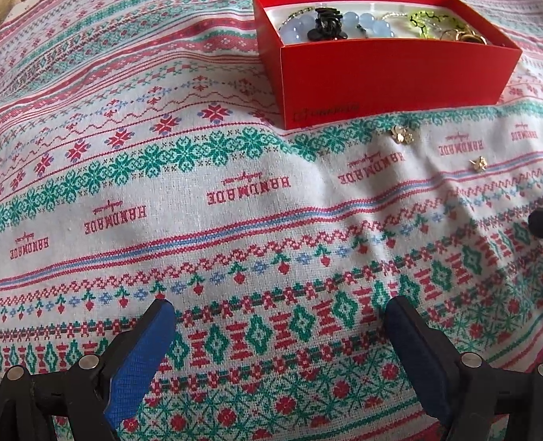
**distance from camera to pixel (187, 340)?
[A] 4.4 inches [B] 3.1 inches**
A

**Find the distance between pixel (339, 259) and pixel (115, 76).
[A] 4.3 inches [B] 8.2 inches [C] 15.4 inches**
B

**Can you tell how far pixel (138, 410) is from the camera?
[A] 3.8 inches [B] 2.1 inches**
A

**What distance separates pixel (339, 259) from the camera?
[A] 2.4 inches [B] 10.4 inches [C] 21.8 inches [D] 5.0 inches**
D

**Which lies at the greater depth: pixel (115, 76) or pixel (297, 260)?
[A] pixel (115, 76) [B] pixel (297, 260)**
A

**What's the depth to pixel (317, 215)?
[A] 7.7 inches [B] 5.3 inches [C] 3.7 inches [D] 11.1 inches**
B

